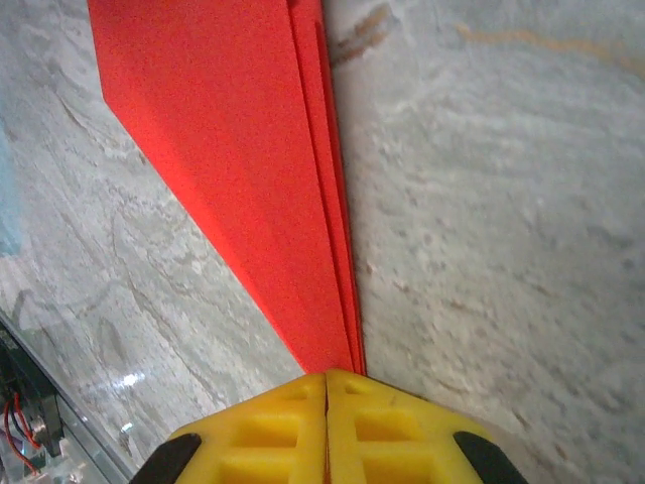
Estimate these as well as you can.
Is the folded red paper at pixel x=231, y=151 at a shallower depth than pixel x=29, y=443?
Yes
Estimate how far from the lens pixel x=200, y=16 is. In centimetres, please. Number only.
9.2
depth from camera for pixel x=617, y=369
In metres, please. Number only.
0.056
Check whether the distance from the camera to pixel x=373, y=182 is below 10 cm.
Yes
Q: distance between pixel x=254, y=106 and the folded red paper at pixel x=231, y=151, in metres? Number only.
0.014
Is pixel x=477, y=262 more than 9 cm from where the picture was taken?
No
